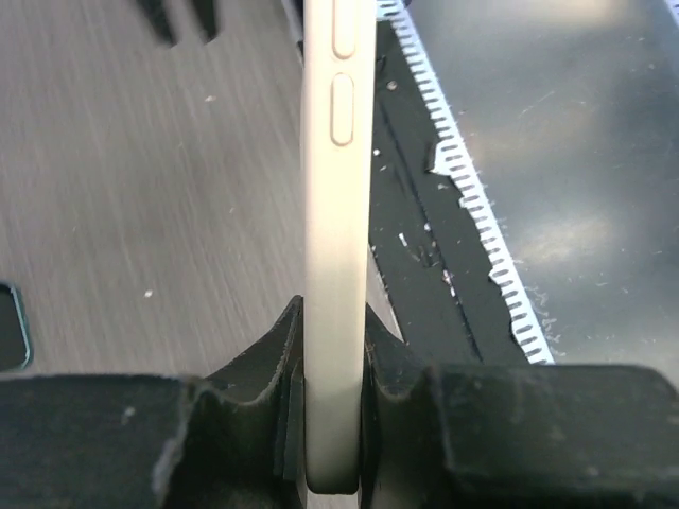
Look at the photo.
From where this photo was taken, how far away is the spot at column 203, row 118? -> 37.7 centimetres
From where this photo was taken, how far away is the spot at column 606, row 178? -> 43.1 centimetres
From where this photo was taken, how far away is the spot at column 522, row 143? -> 42.4 centimetres
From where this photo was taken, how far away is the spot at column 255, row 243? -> 35.9 centimetres
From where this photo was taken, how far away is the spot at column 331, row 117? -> 7.1 centimetres
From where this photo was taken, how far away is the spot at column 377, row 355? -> 9.1 centimetres
